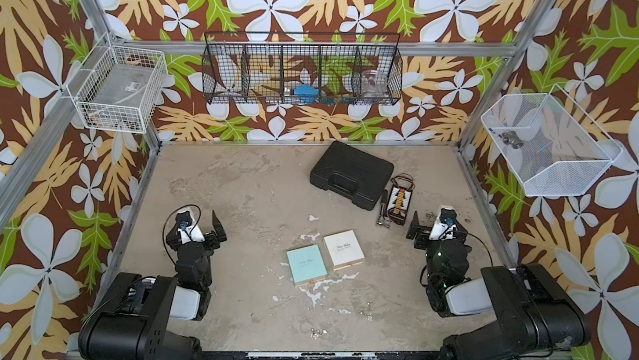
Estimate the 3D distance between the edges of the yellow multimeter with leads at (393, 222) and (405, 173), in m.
0.205
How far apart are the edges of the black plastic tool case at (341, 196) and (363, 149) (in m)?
0.194
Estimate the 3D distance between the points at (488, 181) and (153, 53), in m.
1.162
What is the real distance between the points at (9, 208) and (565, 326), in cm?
91.3
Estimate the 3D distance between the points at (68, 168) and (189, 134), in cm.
49.9
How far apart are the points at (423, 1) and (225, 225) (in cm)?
85.2
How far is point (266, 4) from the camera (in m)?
0.867
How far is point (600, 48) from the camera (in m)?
0.701
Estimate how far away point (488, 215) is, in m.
1.078
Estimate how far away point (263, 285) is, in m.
0.906
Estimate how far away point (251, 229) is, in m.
1.008
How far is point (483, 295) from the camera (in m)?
0.571
